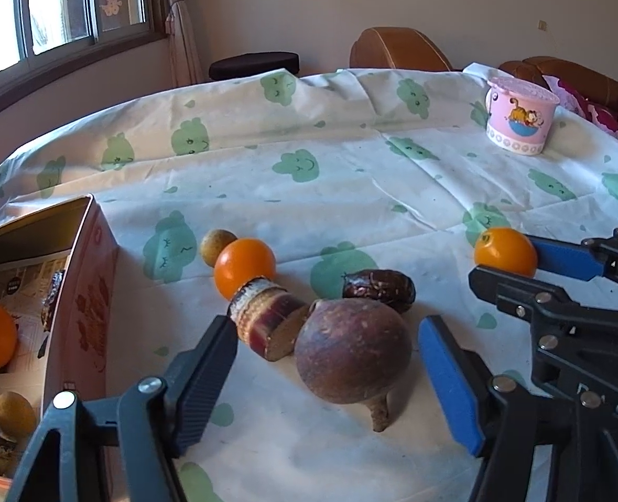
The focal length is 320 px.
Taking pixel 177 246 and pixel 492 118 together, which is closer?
pixel 177 246

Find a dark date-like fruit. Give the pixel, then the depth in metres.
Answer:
(378, 289), 0.151 metres

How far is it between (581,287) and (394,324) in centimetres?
17.1

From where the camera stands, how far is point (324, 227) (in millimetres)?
230

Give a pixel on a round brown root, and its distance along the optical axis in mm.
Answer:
[353,357], 112 mm

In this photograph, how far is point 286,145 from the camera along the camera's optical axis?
33.1cm

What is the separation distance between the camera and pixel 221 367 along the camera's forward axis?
10.0cm

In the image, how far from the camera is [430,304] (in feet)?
0.57

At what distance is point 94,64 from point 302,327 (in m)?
1.75

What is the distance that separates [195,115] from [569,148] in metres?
0.49

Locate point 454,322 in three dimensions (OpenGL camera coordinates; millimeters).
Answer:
(81, -41, -164)

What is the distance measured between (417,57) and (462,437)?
1.38 meters

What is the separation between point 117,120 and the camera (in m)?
0.32

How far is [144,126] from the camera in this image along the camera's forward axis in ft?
1.04

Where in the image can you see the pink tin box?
[91,299]

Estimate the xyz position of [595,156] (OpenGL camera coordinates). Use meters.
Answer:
(0.376, 0.121, -0.281)

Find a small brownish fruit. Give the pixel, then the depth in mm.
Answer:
(217,246), 190 mm

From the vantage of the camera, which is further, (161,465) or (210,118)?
(210,118)

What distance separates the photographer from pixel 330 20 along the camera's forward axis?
189.1 cm

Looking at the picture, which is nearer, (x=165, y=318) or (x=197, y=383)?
(x=197, y=383)

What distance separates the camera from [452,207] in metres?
0.24
